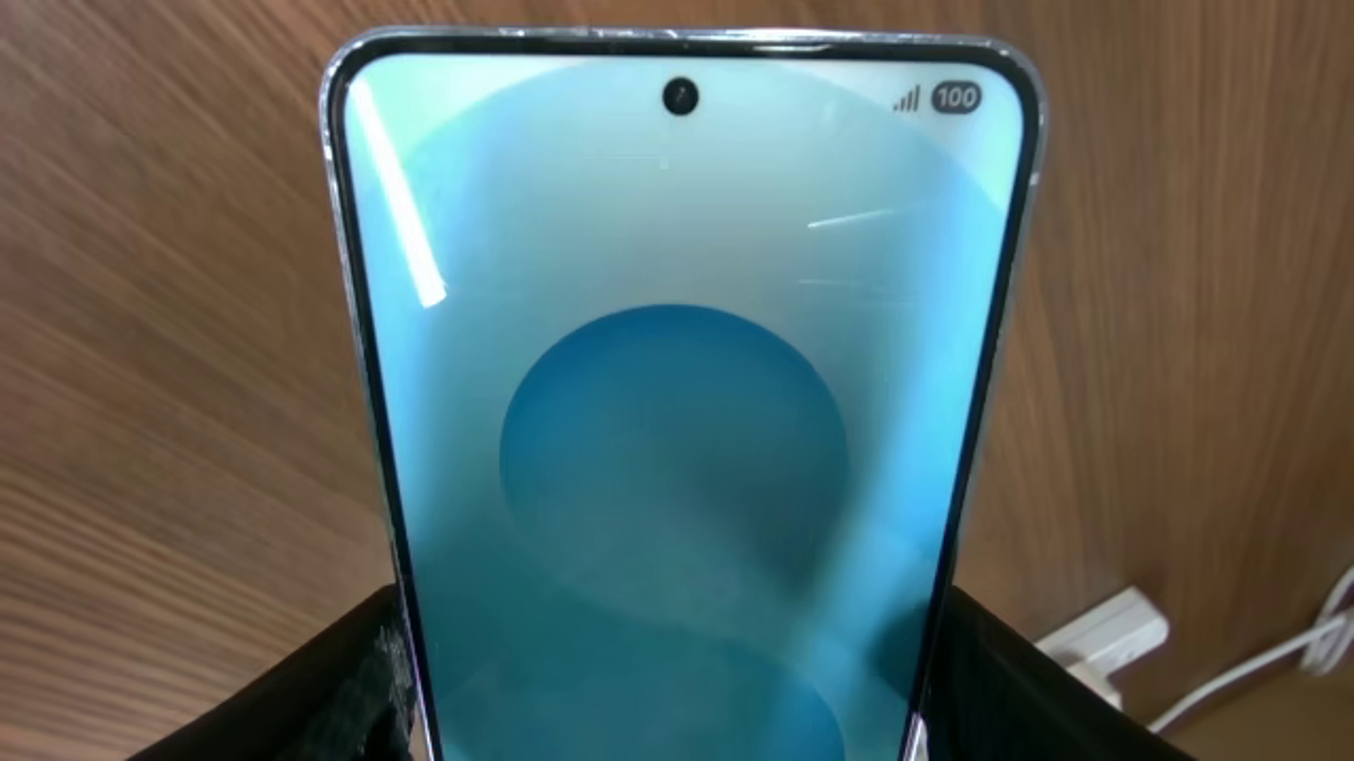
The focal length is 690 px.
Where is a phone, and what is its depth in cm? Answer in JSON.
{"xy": [680, 223], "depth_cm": 7.0}
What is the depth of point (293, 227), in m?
0.163
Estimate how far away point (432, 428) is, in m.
0.079
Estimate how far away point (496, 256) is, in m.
0.071
